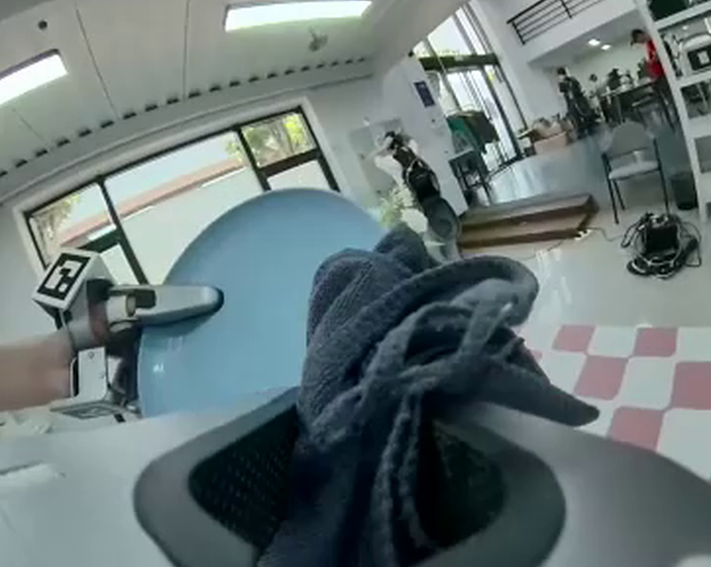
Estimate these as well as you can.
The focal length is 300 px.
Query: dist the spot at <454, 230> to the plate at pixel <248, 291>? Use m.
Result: That's roughly 2.79 m.
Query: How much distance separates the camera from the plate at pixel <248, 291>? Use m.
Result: The depth is 0.27 m.
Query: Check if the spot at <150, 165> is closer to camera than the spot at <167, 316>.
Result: no
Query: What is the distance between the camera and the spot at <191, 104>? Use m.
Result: Roughly 2.73 m.
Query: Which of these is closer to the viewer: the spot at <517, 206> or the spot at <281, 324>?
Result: Should be the spot at <281, 324>.
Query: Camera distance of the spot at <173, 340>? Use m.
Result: 0.25 m from the camera.
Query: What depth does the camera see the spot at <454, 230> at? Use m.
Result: 2.79 m or so.
